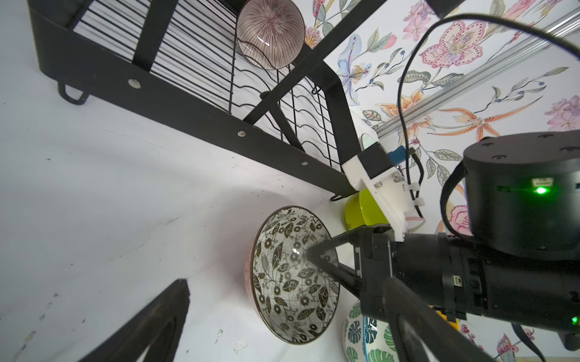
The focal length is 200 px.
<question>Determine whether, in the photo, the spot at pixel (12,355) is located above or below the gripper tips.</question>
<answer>below</answer>
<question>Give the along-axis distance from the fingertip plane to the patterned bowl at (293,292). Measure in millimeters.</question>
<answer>around 94mm</answer>
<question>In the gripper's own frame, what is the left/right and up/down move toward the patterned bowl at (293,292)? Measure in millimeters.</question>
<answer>9mm right and 132mm down</answer>
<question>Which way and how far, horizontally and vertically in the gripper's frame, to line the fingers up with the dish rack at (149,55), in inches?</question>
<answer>3.9in left and 3.7in up</answer>
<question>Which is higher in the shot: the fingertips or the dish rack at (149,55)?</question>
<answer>the dish rack at (149,55)</answer>
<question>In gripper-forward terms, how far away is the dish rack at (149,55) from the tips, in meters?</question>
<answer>around 0.110m</answer>
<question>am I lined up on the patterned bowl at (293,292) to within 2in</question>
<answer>no</answer>
